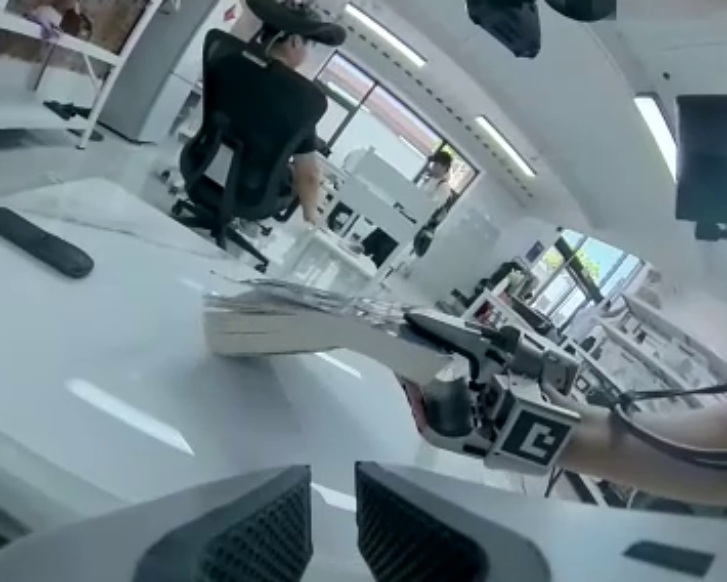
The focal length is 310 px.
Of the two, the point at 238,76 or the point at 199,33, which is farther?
the point at 199,33

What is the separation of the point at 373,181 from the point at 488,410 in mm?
1085

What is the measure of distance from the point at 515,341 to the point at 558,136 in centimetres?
395.9

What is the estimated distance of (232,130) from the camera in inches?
39.91

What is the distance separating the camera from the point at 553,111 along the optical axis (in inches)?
110.47

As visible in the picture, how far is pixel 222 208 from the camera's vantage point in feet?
3.754

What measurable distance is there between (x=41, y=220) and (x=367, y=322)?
18.50 inches

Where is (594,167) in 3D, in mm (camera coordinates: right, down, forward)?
(2665, -1422, 3073)

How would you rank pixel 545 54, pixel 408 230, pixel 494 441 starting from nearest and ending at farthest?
pixel 494 441, pixel 408 230, pixel 545 54

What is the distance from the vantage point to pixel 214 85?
0.908 m

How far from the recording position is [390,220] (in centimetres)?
125.6

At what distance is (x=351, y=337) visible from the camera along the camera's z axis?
28.9 centimetres

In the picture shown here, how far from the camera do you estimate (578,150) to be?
3056 mm

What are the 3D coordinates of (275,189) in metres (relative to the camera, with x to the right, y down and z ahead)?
(-0.346, -0.411, 1.180)

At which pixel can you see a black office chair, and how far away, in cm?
(257, 150), 105.6 cm

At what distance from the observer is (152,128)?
6.277ft

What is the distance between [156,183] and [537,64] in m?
3.274
